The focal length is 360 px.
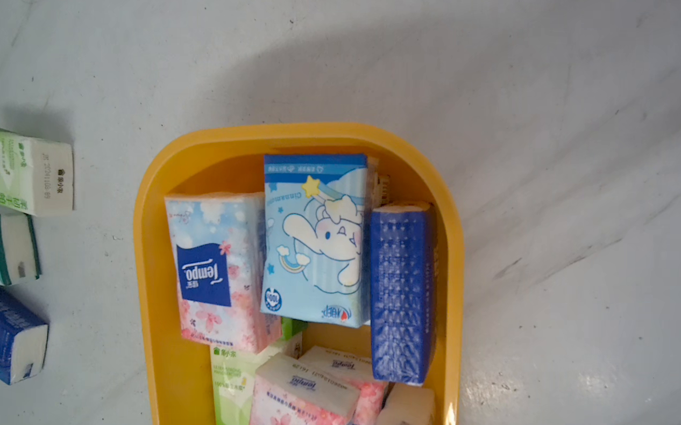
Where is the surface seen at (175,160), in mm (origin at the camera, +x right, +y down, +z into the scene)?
(-78, -22, 182)

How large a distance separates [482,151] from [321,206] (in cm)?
9.0

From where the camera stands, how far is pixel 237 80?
0.24 metres

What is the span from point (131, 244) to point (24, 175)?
0.267 ft

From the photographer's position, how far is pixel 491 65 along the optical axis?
0.597 ft

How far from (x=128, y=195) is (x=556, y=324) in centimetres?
29.3

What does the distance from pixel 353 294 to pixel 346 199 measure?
0.04 m

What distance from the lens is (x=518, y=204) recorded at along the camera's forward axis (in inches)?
7.13

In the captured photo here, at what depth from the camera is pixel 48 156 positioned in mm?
280

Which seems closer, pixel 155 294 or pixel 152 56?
pixel 155 294

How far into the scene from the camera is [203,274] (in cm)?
18.2

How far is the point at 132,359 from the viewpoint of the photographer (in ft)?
0.96

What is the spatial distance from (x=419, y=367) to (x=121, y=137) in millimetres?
254

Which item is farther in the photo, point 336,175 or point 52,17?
point 52,17

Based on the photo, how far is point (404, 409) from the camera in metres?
0.18

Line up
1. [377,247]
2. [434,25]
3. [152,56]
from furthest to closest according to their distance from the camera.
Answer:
1. [152,56]
2. [434,25]
3. [377,247]

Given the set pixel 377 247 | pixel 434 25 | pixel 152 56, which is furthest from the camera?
pixel 152 56

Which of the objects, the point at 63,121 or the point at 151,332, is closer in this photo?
the point at 151,332

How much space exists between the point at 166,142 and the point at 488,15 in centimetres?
21.2

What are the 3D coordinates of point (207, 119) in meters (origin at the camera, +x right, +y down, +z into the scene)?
(-0.085, -0.055, 0.248)

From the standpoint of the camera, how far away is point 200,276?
0.601ft

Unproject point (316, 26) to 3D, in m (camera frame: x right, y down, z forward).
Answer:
(-0.012, -0.097, 0.215)

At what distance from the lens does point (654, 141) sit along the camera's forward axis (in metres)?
0.16
